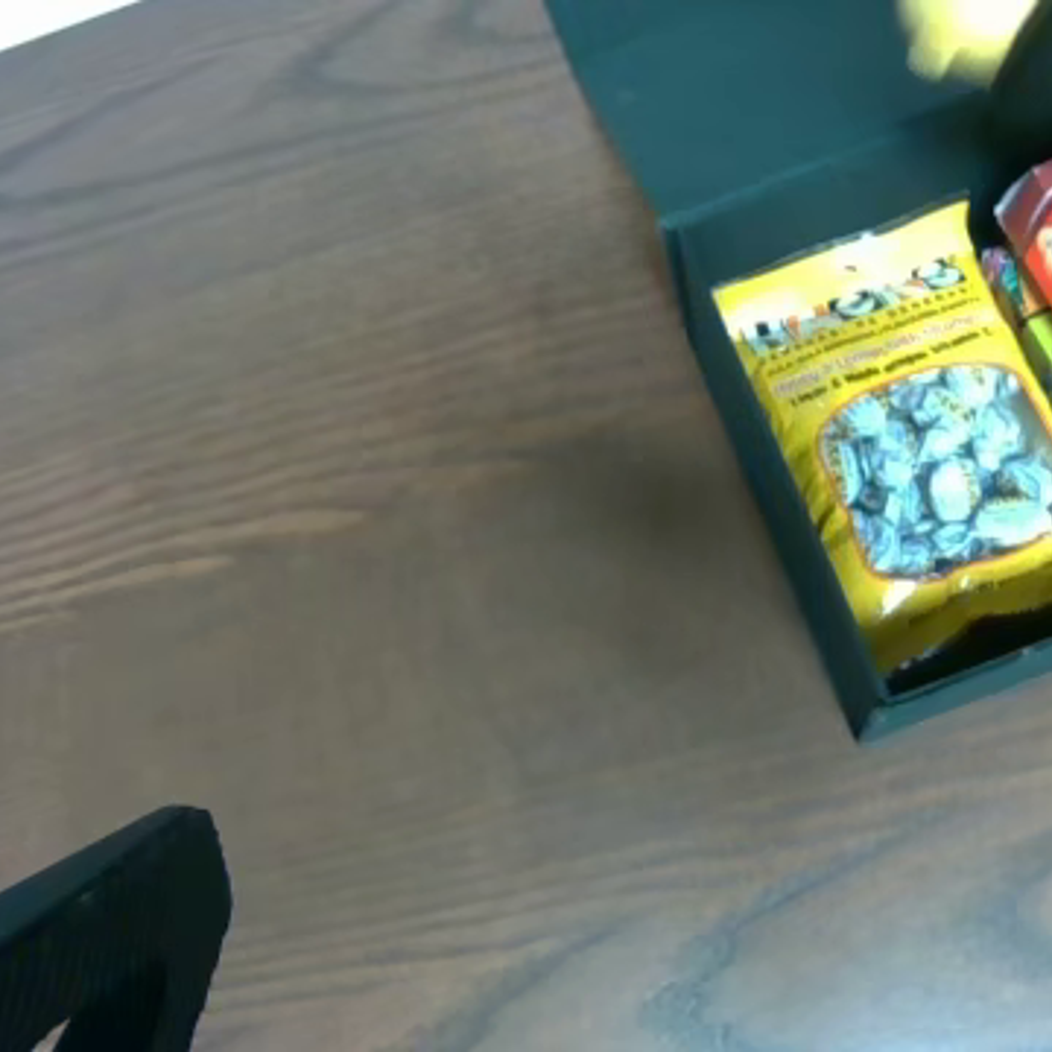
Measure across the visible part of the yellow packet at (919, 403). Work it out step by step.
Real size: about 15.7 cm
Endpoints: (847, 240), (1012, 611)
Size in pixels = sqrt((1012 - 847)^2 + (611 - 240)^2) = 406 px
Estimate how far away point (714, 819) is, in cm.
34.3
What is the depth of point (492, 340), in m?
0.420
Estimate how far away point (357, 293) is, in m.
0.439
